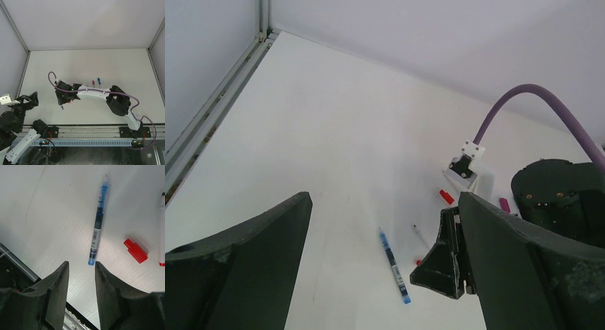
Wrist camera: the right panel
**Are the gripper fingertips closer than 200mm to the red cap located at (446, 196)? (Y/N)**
N

